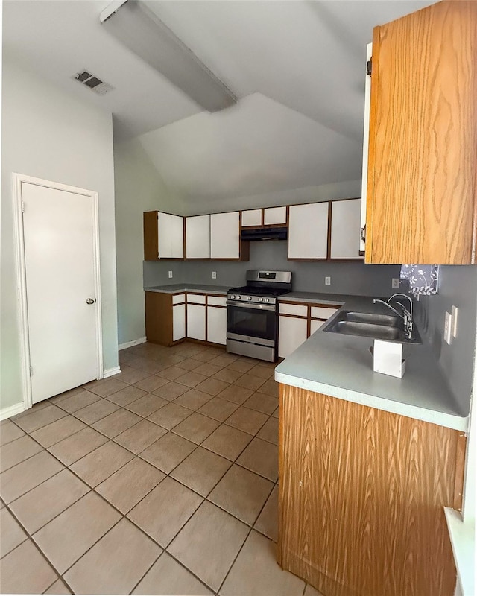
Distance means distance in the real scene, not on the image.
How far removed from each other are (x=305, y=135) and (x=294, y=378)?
10.0ft

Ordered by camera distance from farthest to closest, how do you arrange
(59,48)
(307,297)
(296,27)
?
1. (307,297)
2. (59,48)
3. (296,27)

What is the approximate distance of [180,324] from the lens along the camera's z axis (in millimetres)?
4379

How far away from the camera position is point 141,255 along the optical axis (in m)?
4.34

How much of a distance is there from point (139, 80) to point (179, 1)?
1.00 meters

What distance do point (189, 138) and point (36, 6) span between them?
1.97m

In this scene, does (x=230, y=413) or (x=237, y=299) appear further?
(x=237, y=299)

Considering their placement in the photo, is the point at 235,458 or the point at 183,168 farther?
the point at 183,168

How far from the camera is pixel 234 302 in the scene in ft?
12.7

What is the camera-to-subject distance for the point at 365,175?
40.4 inches

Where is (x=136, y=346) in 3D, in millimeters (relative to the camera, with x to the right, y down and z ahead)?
(-1645, 784, 4258)

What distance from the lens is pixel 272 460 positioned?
1854mm

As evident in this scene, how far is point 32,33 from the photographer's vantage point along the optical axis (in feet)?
6.54

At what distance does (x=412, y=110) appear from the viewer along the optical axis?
858 millimetres

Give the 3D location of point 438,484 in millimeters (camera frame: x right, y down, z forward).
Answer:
(662, 617, 877)

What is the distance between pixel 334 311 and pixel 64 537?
2.88 meters

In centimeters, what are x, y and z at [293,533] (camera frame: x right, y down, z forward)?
(24, 103, 117)

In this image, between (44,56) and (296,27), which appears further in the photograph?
(44,56)

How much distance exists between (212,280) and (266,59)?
132 inches

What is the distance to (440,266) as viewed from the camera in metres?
1.41

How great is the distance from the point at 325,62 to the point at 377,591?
110 inches

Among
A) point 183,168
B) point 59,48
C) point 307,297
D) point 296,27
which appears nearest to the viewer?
point 296,27

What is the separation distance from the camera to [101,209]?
2957 mm
